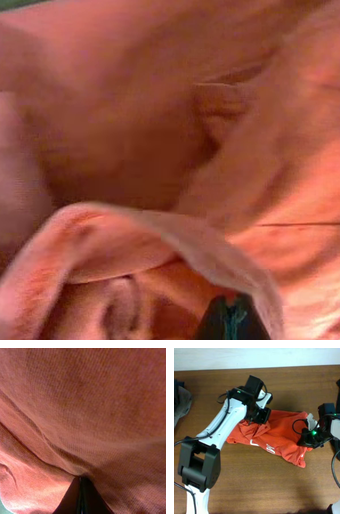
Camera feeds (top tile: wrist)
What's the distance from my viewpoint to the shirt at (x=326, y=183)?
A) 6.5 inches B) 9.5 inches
A
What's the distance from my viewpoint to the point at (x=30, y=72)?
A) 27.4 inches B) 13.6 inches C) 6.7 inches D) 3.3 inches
C
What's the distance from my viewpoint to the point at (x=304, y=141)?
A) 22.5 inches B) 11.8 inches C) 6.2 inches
C
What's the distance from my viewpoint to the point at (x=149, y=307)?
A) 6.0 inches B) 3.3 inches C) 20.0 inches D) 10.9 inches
A
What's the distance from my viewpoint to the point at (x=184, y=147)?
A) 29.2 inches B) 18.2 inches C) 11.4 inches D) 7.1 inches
D
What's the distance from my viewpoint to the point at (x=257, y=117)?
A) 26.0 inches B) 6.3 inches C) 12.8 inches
B
